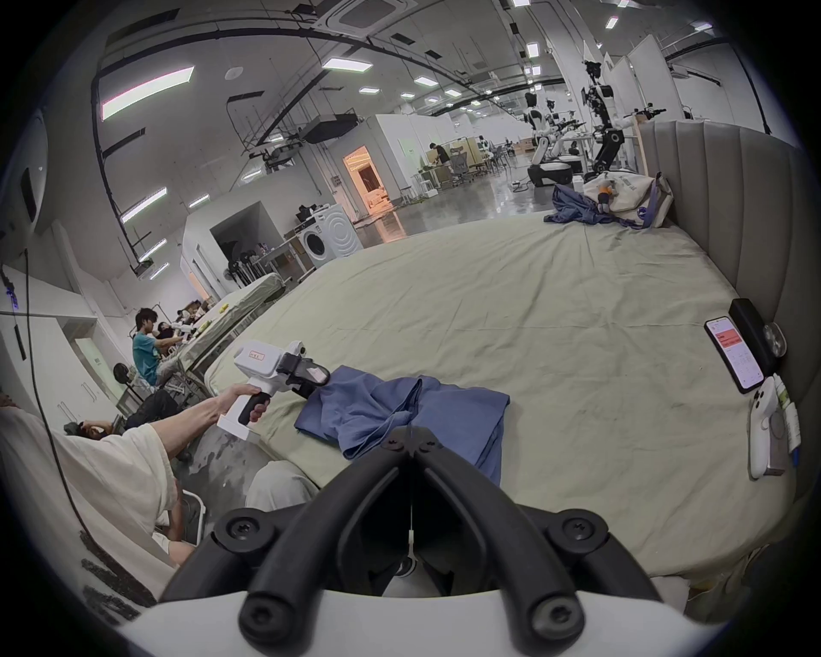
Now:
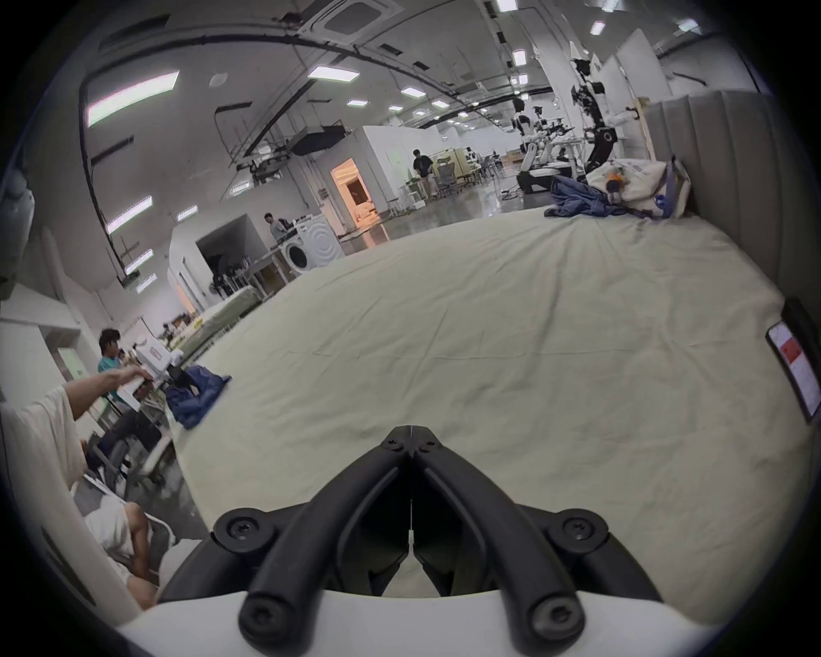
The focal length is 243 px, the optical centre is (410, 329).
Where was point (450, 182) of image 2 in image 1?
[462, 171]
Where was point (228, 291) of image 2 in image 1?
[244, 278]
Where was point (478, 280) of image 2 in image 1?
[485, 276]
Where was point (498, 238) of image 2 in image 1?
[503, 240]
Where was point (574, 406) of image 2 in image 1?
[539, 357]
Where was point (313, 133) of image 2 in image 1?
[325, 121]
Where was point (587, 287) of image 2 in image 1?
[562, 285]
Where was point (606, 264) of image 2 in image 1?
[581, 267]
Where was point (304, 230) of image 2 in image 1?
[322, 219]
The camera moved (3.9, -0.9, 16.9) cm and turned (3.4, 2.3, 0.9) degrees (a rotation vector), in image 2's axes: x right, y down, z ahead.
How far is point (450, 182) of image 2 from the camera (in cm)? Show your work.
Match in image 1: (462, 171)
Lens distortion: too large to triangulate
Depth ≈ 578.9 cm
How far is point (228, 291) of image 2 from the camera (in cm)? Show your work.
Match in image 1: (244, 278)
Lens distortion: too large to triangulate
Depth ≈ 538.2 cm
